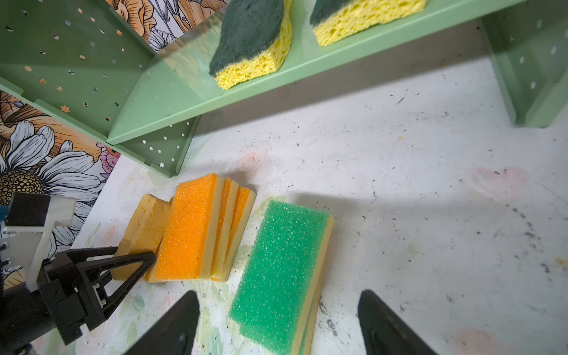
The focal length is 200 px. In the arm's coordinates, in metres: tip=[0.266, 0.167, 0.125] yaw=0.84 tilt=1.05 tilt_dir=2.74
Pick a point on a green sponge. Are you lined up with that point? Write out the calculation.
Green sponge: at (271, 305)
Going straight down, the gripper lands at: (337, 301)
Offset right in the image ≈ -0.047 m
Offset up in the image ≈ -0.002 m
Image right, in the arm's axes = (cos(yaw), sin(yaw)) = (cos(0.84), sin(0.84)) = (0.667, 0.745)
Image up, in the arm's axes = (-sin(yaw), cos(yaw)) = (-0.745, 0.667)
Move = offset right × image right + offset up × image up = -0.047 × (0.667, 0.745) + (-0.002) × (-0.745, 0.667) = (-0.030, -0.036) m
New position = tip + move = (0.266, 0.167) + (-0.030, -0.036) = (0.236, 0.131) m
Length of the move = √((-0.030)² + (-0.036)²) = 0.047 m
Lined up (within 0.02 m)? 0.047 ≥ 0.02, so no
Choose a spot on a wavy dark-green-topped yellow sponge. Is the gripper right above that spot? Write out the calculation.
Wavy dark-green-topped yellow sponge: at (255, 41)
Going straight down, the gripper lands at: (337, 301)
Offset right in the image ≈ -0.002 m
Offset up in the image ≈ 0.162 m
Image right, in the arm's axes = (cos(yaw), sin(yaw)) = (cos(0.84), sin(0.84)) = (0.667, 0.745)
Image up, in the arm's axes = (-sin(yaw), cos(yaw)) = (-0.745, 0.667)
Move = offset right × image right + offset up × image up = -0.002 × (0.667, 0.745) + 0.162 × (-0.745, 0.667) = (-0.122, 0.107) m
New position = tip + move = (0.266, 0.167) + (-0.122, 0.107) = (0.144, 0.274) m
Length of the move = √((-0.122)² + 0.107²) = 0.162 m
Lined up (within 0.02 m)? 0.162 ≥ 0.02, so no
